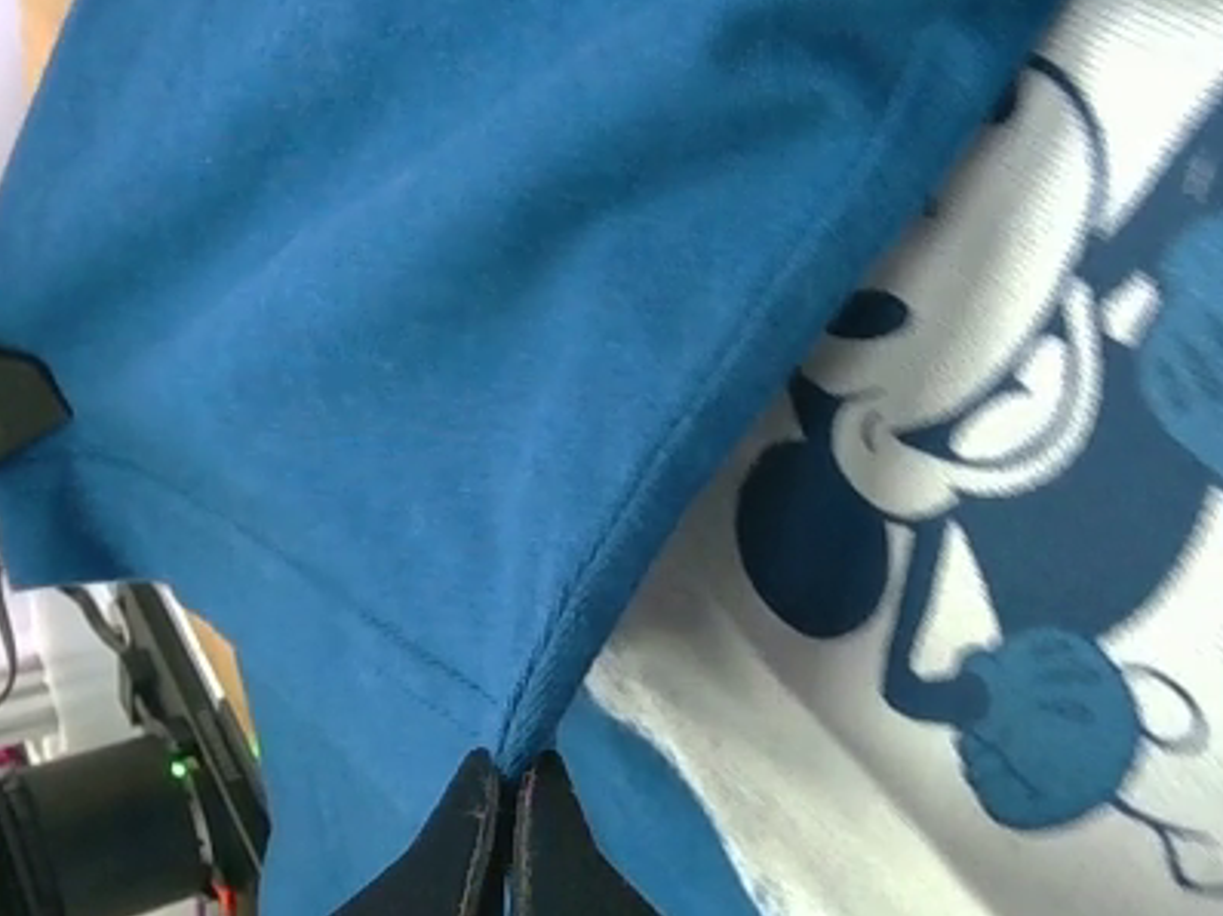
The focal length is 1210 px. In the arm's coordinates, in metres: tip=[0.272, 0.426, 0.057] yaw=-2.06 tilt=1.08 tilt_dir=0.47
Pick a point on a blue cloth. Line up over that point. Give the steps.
Blue cloth: pixel (437, 201)
Spot straight below the gripper: (760, 700)
Offset right in the image: about -0.028 m
Offset up in the image: about 0.067 m
Image right, in the arm's axes = (cos(yaw), sin(yaw)) = (cos(-2.06), sin(-2.06)) = (-0.470, -0.883)
Image up, in the arm's axes = (-sin(yaw), cos(yaw)) = (0.883, -0.470)
Move = offset right * image right + offset up * image up = -0.028 * (-0.470, -0.883) + 0.067 * (0.883, -0.470) = (0.072, -0.007) m
New position = tip + move = (0.272, 0.426) + (0.072, -0.007) = (0.344, 0.419) m
Length of the move = sqrt(0.072^2 + (-0.007)^2) = 0.072 m
Lined up before the move (within 0.02 m)? 0.072 >= 0.02, so no
